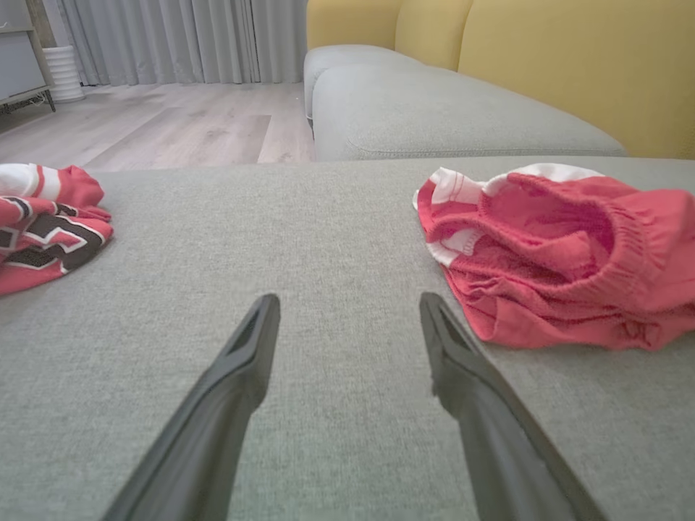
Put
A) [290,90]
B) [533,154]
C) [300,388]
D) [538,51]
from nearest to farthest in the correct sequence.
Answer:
[300,388] < [533,154] < [538,51] < [290,90]

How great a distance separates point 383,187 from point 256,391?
27.4 centimetres

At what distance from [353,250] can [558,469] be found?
19.2 cm

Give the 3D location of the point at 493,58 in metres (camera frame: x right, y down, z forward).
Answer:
(0.506, -0.702, 1.243)

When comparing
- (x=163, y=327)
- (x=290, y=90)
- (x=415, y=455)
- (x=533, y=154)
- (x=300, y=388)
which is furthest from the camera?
(x=290, y=90)

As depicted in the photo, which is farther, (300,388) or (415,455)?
(300,388)

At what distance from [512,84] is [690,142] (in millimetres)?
616

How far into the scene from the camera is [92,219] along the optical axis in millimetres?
256

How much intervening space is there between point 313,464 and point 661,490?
137 millimetres

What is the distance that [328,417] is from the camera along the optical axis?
0.149 meters

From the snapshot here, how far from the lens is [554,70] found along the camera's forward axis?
3.063ft

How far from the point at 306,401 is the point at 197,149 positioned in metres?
1.772

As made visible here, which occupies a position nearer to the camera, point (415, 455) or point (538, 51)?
point (415, 455)

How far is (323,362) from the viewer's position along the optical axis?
17.0 cm

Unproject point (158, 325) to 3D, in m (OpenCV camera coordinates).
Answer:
(-0.101, 0.035, 0.188)

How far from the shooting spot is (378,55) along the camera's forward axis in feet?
5.439

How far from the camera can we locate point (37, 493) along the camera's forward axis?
0.408ft

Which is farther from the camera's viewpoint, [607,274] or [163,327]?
[163,327]

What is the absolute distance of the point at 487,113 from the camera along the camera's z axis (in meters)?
0.698

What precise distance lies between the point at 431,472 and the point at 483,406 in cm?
8.3

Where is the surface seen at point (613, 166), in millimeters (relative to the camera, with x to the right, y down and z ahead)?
(307, -109, 406)

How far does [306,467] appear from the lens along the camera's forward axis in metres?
0.134

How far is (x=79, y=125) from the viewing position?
6.672ft
